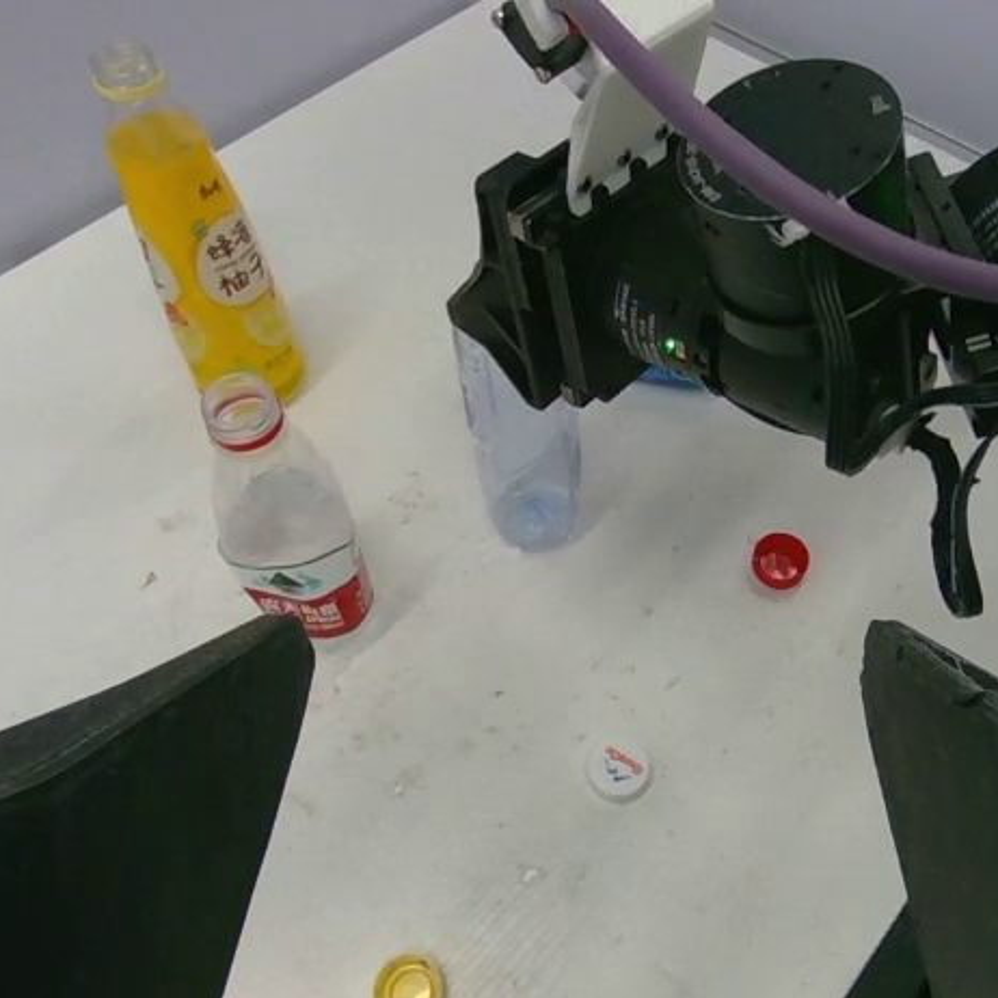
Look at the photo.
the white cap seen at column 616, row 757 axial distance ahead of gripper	5 inches
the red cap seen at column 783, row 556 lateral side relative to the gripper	right
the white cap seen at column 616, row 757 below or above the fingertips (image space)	below
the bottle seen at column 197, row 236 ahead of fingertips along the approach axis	13 inches
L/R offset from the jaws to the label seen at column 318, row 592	left: 6 inches
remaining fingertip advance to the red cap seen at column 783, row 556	10 inches
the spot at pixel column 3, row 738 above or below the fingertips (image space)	below
